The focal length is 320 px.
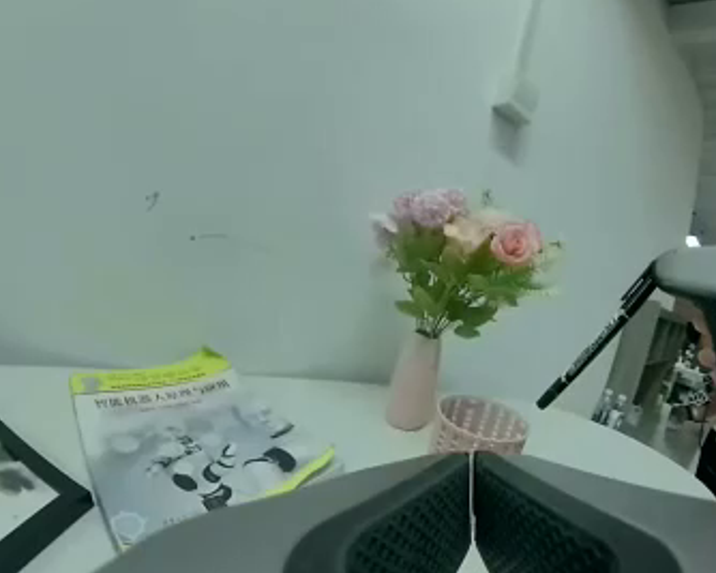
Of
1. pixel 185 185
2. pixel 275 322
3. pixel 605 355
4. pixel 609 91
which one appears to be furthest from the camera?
pixel 605 355

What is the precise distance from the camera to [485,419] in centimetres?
29.5

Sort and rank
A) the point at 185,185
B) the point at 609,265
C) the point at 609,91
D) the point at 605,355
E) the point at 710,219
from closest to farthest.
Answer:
the point at 185,185
the point at 609,91
the point at 609,265
the point at 605,355
the point at 710,219

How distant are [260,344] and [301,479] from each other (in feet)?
0.859

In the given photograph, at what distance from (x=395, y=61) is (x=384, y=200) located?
236 millimetres

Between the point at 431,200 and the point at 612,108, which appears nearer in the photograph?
the point at 431,200

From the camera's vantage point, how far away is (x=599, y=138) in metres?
0.763

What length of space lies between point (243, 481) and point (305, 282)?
30.1 centimetres

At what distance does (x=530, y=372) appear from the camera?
804mm

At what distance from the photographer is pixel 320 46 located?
1.440ft

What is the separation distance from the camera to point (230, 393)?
40.2 centimetres

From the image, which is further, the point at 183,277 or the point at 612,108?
the point at 612,108

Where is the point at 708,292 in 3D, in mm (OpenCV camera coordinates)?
(200, 2, 116)

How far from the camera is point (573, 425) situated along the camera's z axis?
460 mm

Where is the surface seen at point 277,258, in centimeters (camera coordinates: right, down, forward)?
(-11.6, -4.0, 48.6)

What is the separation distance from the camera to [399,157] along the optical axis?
20.75 inches

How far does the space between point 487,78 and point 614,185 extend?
2.220 ft

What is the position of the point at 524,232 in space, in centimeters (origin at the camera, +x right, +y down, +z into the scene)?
(16.3, -5.7, 29.3)

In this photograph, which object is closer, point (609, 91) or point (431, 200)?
point (431, 200)

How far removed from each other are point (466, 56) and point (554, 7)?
1.293ft

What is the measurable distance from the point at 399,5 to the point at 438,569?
68.0 cm

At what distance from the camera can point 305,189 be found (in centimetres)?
48.2

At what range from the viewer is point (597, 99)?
28.43 inches
